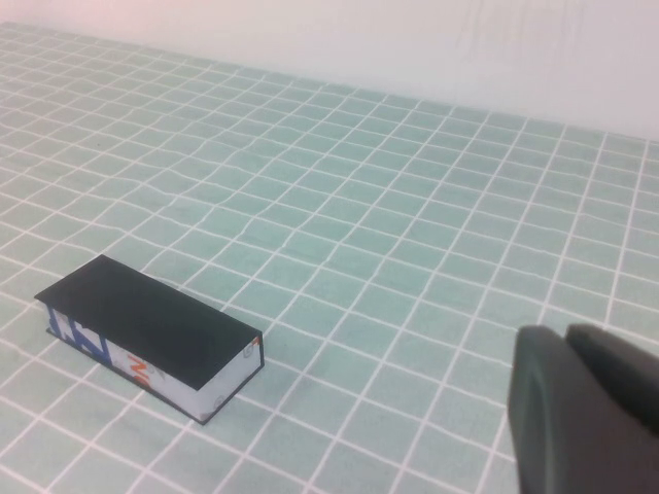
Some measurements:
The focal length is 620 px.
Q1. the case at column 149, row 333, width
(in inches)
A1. 2.9 in

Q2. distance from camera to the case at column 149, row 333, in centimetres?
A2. 45.4 cm

